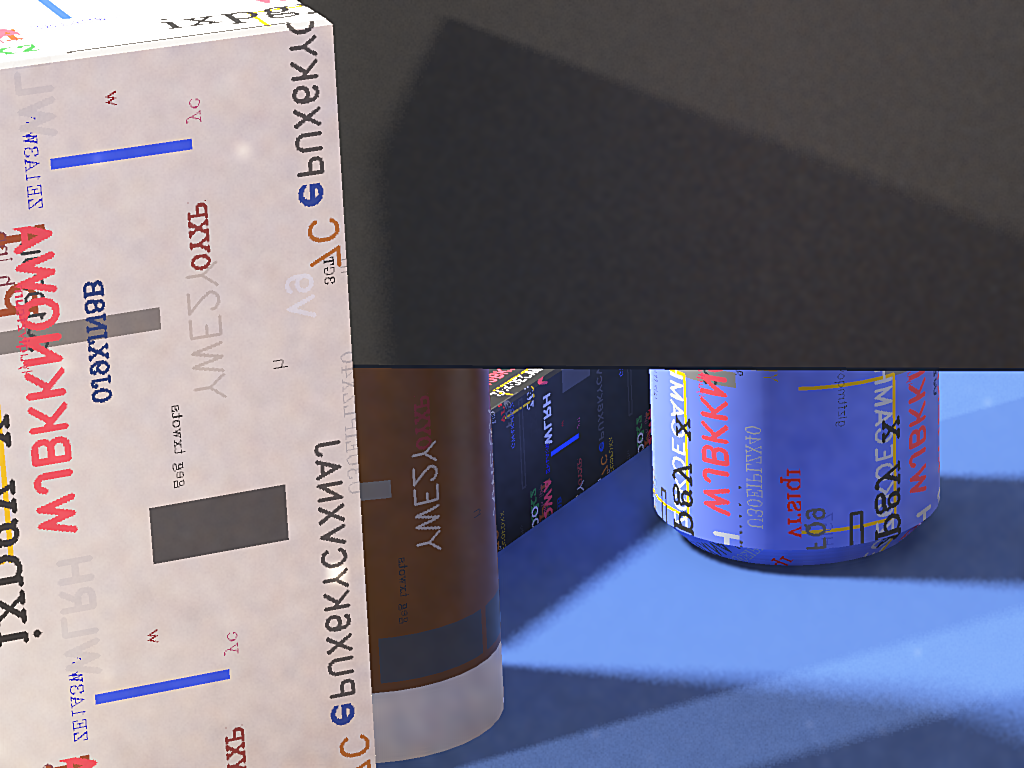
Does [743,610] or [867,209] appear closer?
[867,209]

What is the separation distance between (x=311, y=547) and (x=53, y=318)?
5.8cm

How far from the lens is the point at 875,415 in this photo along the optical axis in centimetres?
85.4

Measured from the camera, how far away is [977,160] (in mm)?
675

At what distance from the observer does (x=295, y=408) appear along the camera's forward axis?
1.987ft

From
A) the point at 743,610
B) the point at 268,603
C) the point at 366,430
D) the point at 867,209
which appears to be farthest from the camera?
the point at 743,610

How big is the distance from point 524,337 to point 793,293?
4.8cm

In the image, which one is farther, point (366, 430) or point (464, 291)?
point (366, 430)

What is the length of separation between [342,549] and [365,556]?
14.8cm

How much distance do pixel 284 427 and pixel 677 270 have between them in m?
0.108

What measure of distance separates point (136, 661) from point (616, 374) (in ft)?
1.074

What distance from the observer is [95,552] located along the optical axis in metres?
0.600

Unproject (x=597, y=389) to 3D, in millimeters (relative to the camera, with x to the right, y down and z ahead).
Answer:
(20, 1, 914)

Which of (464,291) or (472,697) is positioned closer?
(464,291)

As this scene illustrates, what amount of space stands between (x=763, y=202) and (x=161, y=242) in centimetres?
13.4

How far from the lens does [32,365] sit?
0.588 metres

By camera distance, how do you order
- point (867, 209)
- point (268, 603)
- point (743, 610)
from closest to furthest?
point (268, 603) → point (867, 209) → point (743, 610)

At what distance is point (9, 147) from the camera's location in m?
0.576

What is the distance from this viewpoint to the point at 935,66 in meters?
0.671

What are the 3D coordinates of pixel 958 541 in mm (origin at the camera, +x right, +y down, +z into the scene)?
(99, 35, 877)

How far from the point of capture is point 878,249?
2.241 ft

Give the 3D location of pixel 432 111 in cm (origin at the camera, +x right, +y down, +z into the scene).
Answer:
(-1.4, -4.7, 68.6)

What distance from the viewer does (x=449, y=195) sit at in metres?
0.691
